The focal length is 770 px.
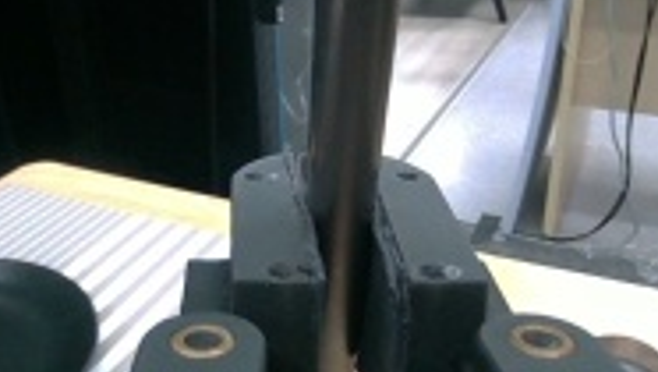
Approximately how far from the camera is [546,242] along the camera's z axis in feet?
5.928

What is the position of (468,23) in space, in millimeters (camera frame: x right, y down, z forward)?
(596, -706, 3378)

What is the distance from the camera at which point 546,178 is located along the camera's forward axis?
1.860 m

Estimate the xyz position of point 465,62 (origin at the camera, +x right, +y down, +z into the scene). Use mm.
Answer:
(507, -469, 2950)

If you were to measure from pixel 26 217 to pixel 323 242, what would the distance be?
607 mm

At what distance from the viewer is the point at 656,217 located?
190.4cm

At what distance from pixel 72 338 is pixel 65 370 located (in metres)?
0.029

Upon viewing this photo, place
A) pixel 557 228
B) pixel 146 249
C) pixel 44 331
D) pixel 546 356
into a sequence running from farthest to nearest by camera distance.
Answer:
pixel 557 228, pixel 146 249, pixel 44 331, pixel 546 356

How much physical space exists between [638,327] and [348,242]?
46.4 centimetres

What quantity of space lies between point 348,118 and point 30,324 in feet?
1.524

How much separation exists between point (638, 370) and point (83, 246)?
40.2 centimetres

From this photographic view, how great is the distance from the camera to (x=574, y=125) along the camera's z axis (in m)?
1.732

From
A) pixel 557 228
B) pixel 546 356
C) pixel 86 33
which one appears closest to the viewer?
pixel 546 356

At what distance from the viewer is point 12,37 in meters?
1.533

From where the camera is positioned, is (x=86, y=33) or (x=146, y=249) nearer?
(x=146, y=249)

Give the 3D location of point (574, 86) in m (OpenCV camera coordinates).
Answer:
(0.511, -0.208, 1.655)

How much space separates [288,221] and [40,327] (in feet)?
1.465

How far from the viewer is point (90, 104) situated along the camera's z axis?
5.445 feet

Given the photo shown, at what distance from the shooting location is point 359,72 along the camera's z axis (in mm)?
81

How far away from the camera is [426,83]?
9.048 ft

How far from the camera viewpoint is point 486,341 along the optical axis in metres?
0.075

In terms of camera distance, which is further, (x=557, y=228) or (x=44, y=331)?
(x=557, y=228)

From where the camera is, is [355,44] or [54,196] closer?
[355,44]
